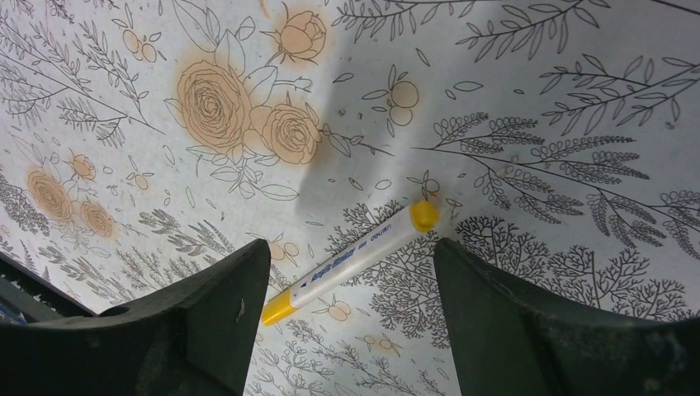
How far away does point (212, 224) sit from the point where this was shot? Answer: 20 cm
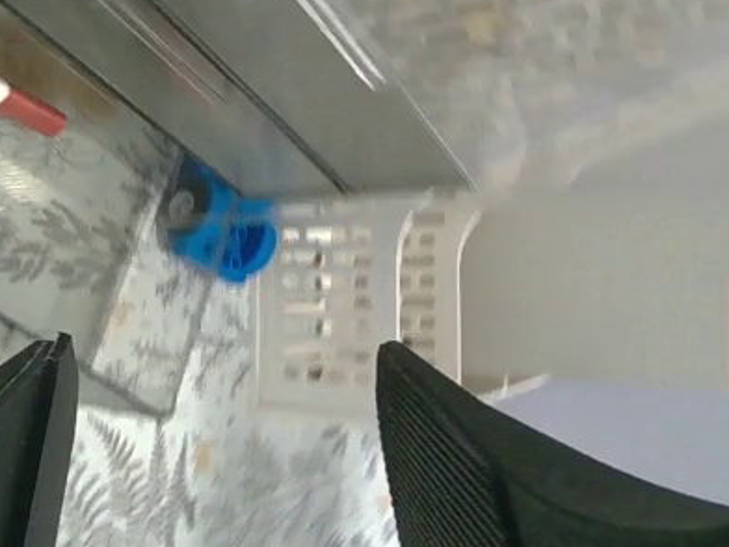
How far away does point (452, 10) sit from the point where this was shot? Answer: 35 cm
